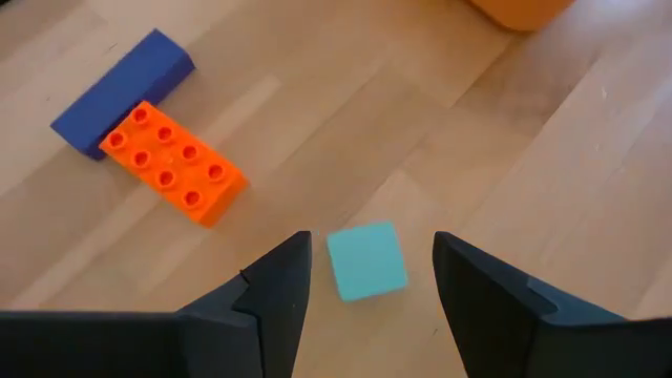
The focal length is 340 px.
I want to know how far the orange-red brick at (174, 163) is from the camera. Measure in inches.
About 6.6 inches.

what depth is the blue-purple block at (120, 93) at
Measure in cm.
About 17.6 centimeters.

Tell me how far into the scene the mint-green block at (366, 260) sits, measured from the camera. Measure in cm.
About 14.7 centimeters.

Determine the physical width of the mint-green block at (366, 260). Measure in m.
About 0.032 meters.

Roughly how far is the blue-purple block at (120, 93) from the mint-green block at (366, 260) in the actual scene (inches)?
About 6.0 inches.

